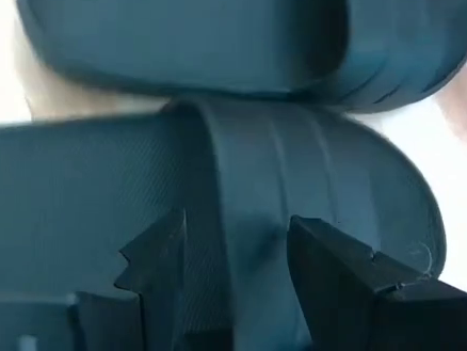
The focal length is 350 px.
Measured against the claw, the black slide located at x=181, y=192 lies left.
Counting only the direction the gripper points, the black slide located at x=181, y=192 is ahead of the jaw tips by 2 centimeters.
